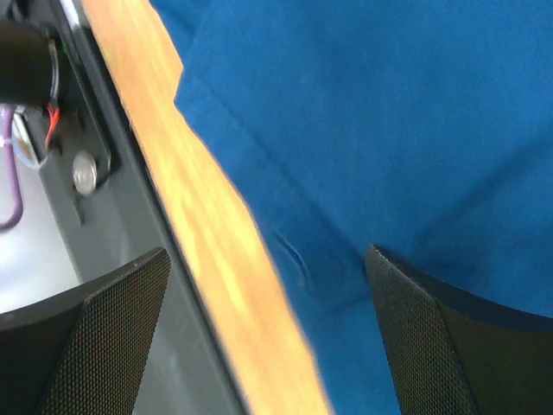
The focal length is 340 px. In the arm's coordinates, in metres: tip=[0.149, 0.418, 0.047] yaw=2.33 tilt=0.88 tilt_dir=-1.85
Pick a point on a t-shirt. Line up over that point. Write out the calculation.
T-shirt: at (384, 123)
Spot straight below the gripper: (295, 241)
Error right in the image ≈ 0.042 m
Error up in the image ≈ 0.056 m
Image right, in the arm's axes = (cos(yaw), sin(yaw)) = (cos(2.33), sin(2.33)) = (-0.688, 0.725)
Image up, in the arm's axes = (-sin(yaw), cos(yaw)) = (-0.725, -0.688)
Move = error right × image right + error up × image up = 0.042 × (-0.688, 0.725) + 0.056 × (-0.725, -0.688) = (-0.069, -0.008) m
Goal = tip + move = (0.149, 0.418) + (-0.069, -0.008) = (0.080, 0.410) m
Distance to move = √((-0.069)² + (-0.008)²) = 0.069 m
Lined up already (within 0.02 m)? 0.069 ≥ 0.02, so no
